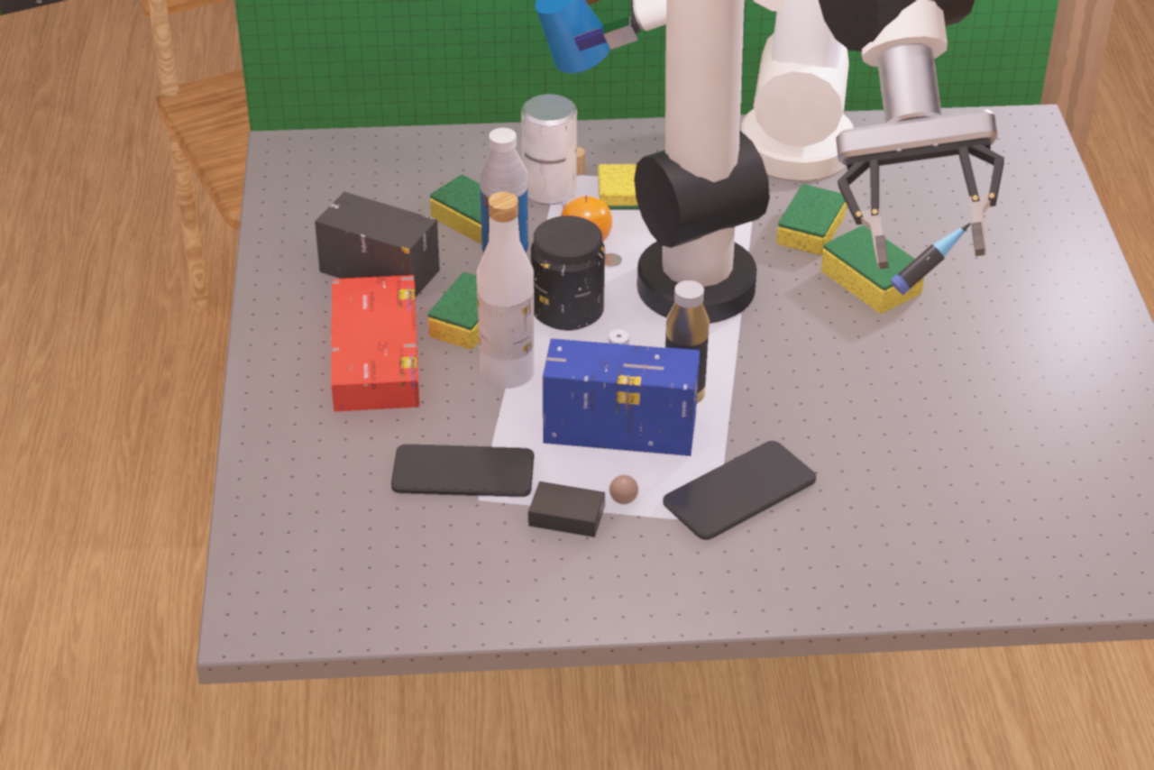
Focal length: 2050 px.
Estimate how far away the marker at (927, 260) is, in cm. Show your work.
Physical span ≈ 9.2 cm
Endpoints: (896, 288), (970, 223)
Span in pixels = √((970 - 896)² + (288 - 223)²) = 98 px
Distance = focal length · physical span / span in pixels = 2050 · 9.2 / 98 = 192.4 cm
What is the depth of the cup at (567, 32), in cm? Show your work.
Physical span ≈ 6.9 cm
Endpoints: (546, 40), (599, 22)
Span in pixels = √((599 - 546)² + (40 - 22)²) = 56 px
Distance = focal length · physical span / span in pixels = 2050 · 6.9 / 56 = 252.6 cm
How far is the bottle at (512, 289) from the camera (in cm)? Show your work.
Physical span ≈ 5.9 cm
Endpoints: (477, 290), (533, 289)
Span in pixels = √((533 - 477)² + (290 - 289)²) = 56 px
Distance = focal length · physical span / span in pixels = 2050 · 5.9 / 56 = 216.0 cm
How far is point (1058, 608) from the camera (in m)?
2.002
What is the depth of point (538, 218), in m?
2.486
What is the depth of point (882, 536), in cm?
207.7
